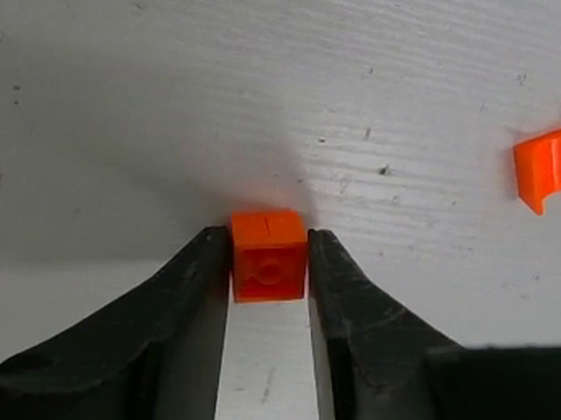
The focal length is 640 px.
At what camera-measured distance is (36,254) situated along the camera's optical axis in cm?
14.4

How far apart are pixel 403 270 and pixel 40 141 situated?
0.093 meters

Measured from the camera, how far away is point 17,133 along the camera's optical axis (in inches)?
5.09

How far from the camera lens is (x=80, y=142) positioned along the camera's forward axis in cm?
13.3

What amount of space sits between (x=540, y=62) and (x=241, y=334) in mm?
98

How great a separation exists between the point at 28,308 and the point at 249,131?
2.62 inches

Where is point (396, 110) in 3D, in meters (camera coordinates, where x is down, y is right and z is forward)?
(-0.022, 0.026, 0.142)

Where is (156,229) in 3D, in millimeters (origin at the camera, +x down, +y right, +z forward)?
(4, -28, 146)

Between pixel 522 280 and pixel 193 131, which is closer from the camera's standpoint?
pixel 193 131

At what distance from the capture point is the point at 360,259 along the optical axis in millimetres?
161

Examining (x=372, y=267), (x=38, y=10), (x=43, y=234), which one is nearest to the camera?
(x=38, y=10)

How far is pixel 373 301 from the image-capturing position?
9.8cm

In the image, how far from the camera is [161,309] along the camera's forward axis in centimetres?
9.6

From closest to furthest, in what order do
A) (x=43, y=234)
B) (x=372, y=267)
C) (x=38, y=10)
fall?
(x=38, y=10) → (x=43, y=234) → (x=372, y=267)

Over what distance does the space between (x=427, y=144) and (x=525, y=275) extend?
0.054 meters

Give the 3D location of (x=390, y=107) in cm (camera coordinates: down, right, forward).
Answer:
(-2.3, 2.4, 14.1)

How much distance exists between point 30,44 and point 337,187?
0.072m

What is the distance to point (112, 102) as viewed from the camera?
12.9 cm

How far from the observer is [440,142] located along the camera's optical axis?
14.8cm

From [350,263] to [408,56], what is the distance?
49 millimetres

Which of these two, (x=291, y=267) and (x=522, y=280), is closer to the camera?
(x=291, y=267)

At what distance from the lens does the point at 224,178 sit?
0.143 meters
